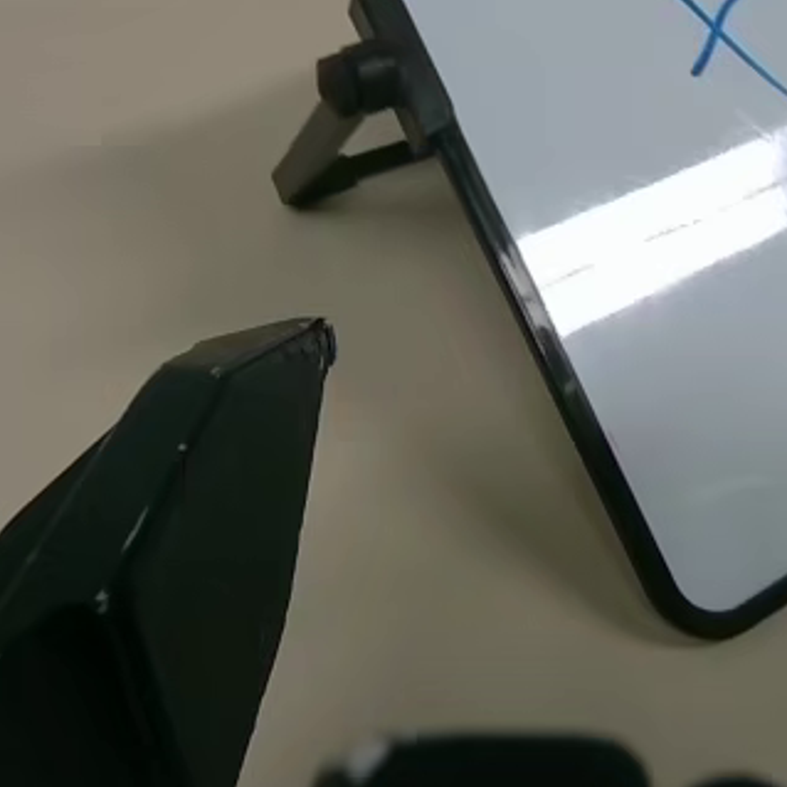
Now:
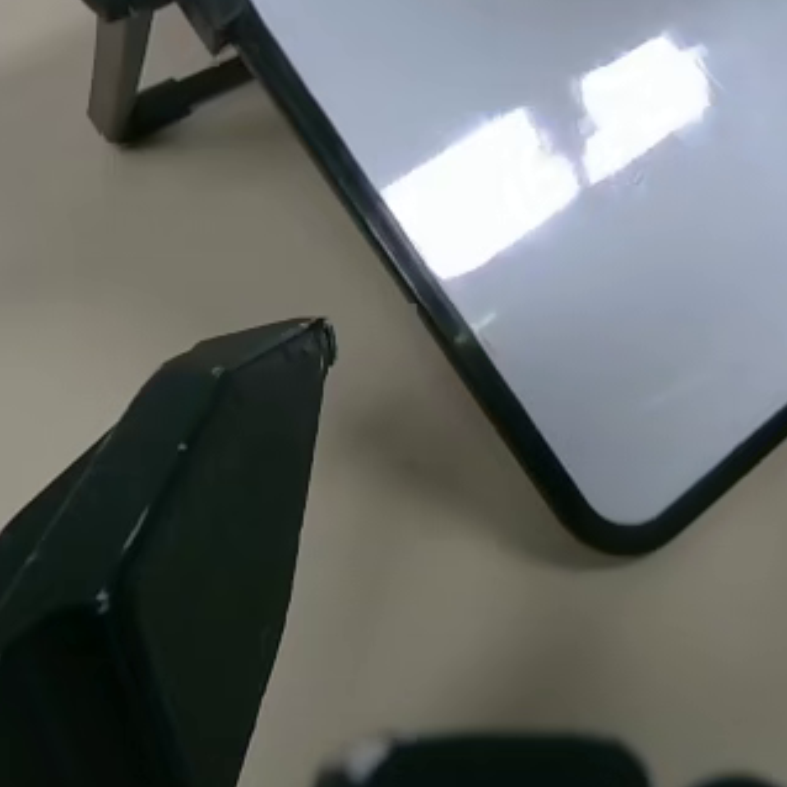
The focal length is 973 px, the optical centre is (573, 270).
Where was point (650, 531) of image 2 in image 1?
[729, 619]
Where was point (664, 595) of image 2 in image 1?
[732, 681]
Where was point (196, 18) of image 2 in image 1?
[407, 122]
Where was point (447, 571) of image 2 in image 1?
[541, 626]
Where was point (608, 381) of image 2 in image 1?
[707, 479]
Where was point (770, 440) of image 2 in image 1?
out of view
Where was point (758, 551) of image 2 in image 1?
out of view
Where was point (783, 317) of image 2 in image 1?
out of view
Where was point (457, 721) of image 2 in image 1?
hidden
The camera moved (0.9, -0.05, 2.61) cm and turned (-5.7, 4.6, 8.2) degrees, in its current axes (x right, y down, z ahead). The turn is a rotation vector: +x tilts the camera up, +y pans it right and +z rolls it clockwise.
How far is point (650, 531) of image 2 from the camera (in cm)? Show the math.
In image 1: (729, 619)
Lens distortion: small
Without the rotation = (729, 619) rotated by (5.7, -4.6, -8.2) degrees = (686, 491)
Parallax in y = 491 − 531 = -40 px
Pixels from centre = 491 − 270 = 221 px
Depth = (focal length × move down − pixels from centre × move ahead) ÷ parallax = (973 × (-0.05) − 221 × 2.61) ÷ (-40) = (-48.65 − 576.81) ÷ (-40) = -625.46 ÷ (-40) = 15.6 cm
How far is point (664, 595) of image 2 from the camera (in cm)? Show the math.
In image 1: (732, 681)
Lens distortion: small
Without the rotation = (732, 681) rotated by (5.7, -4.6, -8.2) degrees = (696, 548)
Parallax in y = 548 − 595 = -47 px
Pixels from centre = 548 − 270 = 278 px
Depth = (focal length × move down − pixels from centre × move ahead) ÷ parallax = (973 × (-0.05) − 278 × 2.61) ÷ (-47) = (-48.65 − 725.58) ÷ (-47) = -774.23 ÷ (-47) = 16.5 cm
